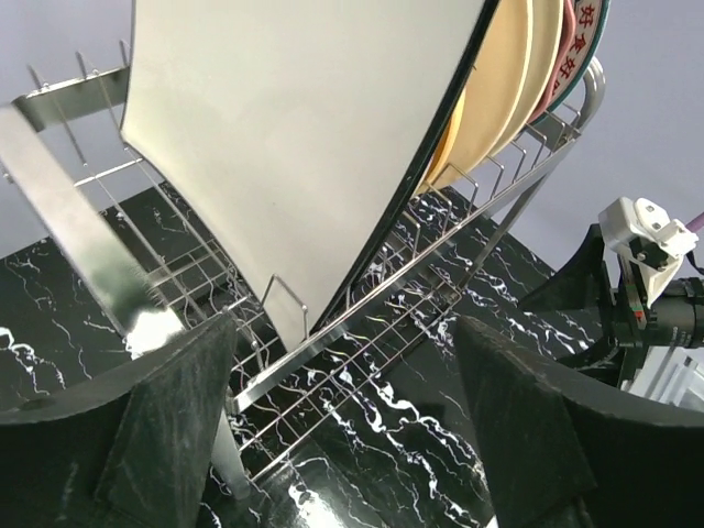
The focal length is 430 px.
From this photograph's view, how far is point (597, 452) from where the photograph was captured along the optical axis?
62 millimetres

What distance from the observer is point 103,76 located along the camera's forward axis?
11.89 inches

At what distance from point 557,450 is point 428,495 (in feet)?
1.73

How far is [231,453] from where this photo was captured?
326mm

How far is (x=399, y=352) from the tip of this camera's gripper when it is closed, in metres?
0.50

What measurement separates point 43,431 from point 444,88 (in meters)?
0.14

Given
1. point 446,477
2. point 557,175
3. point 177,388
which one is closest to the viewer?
point 177,388

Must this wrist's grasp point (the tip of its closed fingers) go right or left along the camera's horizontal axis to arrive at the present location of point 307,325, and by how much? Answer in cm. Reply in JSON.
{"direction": "left", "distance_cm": 2.3}

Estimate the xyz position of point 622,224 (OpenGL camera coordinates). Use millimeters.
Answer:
(201, 32, -317)

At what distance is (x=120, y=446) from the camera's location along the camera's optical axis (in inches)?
2.78

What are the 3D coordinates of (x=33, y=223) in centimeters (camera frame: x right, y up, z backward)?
(-45.1, 6.2, -59.7)

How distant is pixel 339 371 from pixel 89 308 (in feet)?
1.16

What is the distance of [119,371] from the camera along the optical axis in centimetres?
9.2

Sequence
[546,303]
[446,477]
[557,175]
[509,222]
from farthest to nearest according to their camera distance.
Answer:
[557,175]
[446,477]
[509,222]
[546,303]

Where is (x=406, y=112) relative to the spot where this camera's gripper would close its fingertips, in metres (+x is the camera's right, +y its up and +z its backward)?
(0.021, 0.076, -0.006)

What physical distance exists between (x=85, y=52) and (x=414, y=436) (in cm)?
62.0

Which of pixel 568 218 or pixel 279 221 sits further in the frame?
pixel 568 218

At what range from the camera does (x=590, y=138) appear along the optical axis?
64.0 cm

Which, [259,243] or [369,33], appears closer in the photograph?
[369,33]

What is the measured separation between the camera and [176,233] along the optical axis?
0.67 meters

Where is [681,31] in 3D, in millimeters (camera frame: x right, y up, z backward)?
(389, 281, -504)

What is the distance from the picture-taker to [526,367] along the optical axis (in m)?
0.09

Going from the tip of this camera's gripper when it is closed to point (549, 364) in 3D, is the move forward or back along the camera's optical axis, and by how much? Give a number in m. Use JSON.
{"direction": "back", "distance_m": 0.052}

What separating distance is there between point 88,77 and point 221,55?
14.0cm

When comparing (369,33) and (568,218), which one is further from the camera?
(568,218)

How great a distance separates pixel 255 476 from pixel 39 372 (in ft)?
0.98

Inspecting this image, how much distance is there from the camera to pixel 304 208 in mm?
216
